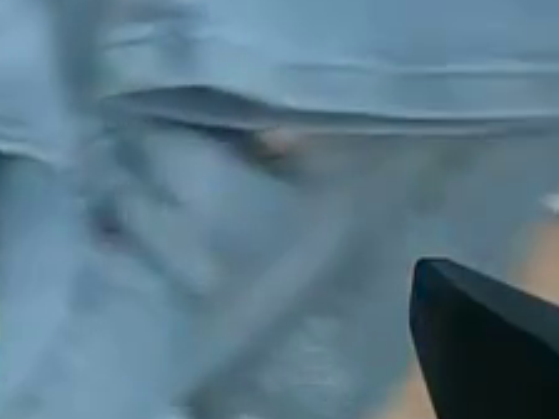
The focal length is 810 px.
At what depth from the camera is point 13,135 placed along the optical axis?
0.215 metres

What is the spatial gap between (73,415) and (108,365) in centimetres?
1.6

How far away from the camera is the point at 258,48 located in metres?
0.228

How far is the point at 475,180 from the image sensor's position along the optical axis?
0.915 feet

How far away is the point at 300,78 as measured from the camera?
0.768ft

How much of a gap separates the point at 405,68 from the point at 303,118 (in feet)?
0.111

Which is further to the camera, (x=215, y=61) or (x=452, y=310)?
(x=215, y=61)

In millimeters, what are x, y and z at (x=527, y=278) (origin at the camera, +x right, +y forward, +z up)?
(78, 280, -21)

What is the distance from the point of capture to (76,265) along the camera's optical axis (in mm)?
224

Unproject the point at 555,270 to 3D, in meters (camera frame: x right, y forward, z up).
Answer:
(0.087, 0.282, -0.019)

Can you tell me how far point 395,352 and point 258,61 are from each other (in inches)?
3.89

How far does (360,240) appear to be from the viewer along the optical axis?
26.8 centimetres

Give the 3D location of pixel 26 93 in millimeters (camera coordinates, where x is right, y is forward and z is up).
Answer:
(-71, 219, 33)

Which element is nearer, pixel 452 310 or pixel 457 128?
pixel 452 310

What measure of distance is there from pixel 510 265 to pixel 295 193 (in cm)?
7.4

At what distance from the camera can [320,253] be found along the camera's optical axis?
26.4 centimetres

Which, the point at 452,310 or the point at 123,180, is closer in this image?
the point at 452,310

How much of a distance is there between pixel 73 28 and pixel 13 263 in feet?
0.227

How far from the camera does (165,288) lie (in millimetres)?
236

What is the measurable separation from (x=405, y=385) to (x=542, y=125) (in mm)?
95

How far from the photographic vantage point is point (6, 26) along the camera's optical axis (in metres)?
0.221
